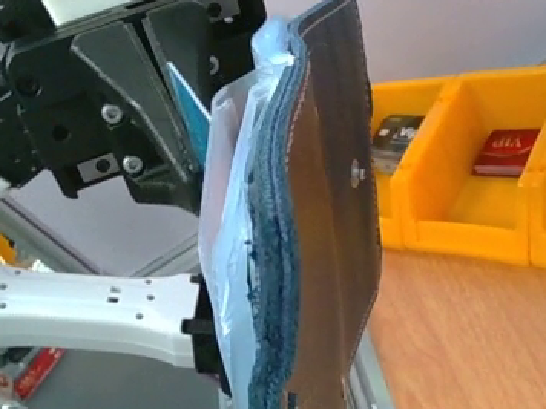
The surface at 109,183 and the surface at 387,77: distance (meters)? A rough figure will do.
0.37 m.

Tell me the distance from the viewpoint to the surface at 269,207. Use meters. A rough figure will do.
0.08 m.

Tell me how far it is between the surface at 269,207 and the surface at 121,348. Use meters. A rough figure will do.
0.43 m.

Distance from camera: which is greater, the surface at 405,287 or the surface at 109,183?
The surface at 109,183.

